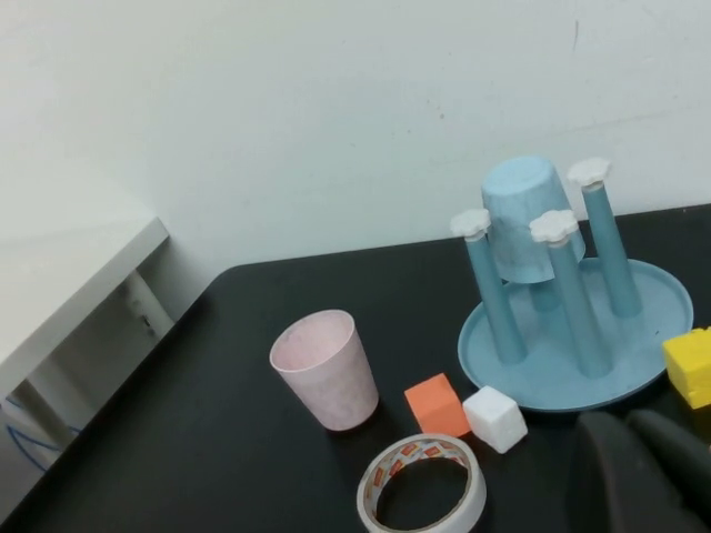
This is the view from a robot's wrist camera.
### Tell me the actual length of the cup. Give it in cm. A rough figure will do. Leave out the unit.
10

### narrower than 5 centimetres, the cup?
No

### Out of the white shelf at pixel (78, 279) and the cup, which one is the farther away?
white shelf

